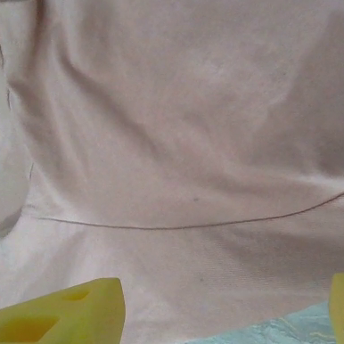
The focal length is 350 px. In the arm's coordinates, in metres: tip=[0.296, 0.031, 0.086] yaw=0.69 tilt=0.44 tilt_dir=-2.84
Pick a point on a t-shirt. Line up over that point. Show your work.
T-shirt: pixel (222, 125)
Where the gripper would land: (291, 196)
Offset right in the image ≈ -0.032 m
Offset up in the image ≈ 0.032 m
Image right, in the arm's axes = (cos(yaw), sin(yaw)) = (cos(0.69), sin(0.69)) = (0.771, 0.637)
Image up, in the arm's axes = (-sin(yaw), cos(yaw)) = (-0.637, 0.771)
Move = offset right * image right + offset up * image up = -0.032 * (0.771, 0.637) + 0.032 * (-0.637, 0.771) = (-0.045, 0.004) m
Target = tip + move = (0.296, 0.031) + (-0.045, 0.004) = (0.251, 0.035) m
Length of the move = sqrt((-0.045)^2 + 0.004^2) = 0.045 m
Already lined up (within 0.02 m)? 0.045 >= 0.02, so no
